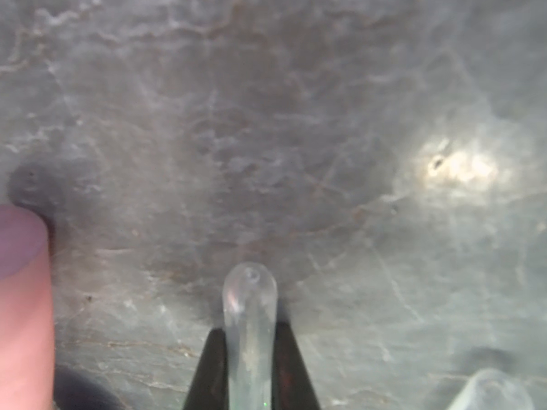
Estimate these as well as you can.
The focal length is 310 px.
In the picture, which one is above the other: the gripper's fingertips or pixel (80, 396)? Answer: the gripper's fingertips
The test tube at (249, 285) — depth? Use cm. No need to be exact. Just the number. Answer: 8
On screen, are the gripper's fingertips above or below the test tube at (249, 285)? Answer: below
